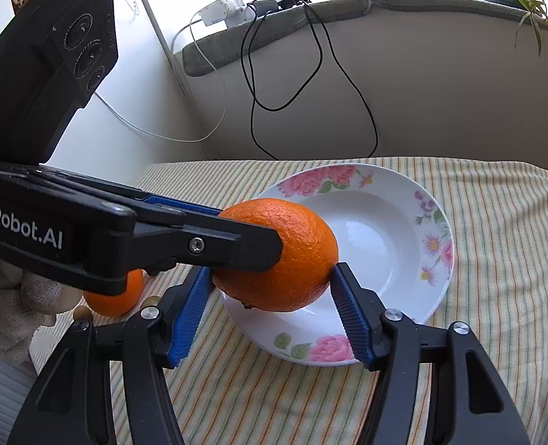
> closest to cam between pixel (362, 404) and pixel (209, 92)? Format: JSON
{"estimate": "pixel (362, 404)"}
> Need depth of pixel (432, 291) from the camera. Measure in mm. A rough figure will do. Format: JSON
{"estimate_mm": 126}
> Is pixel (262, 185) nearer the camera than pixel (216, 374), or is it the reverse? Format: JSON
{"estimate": "pixel (216, 374)"}
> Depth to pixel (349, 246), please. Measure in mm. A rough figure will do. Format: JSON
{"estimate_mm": 199}
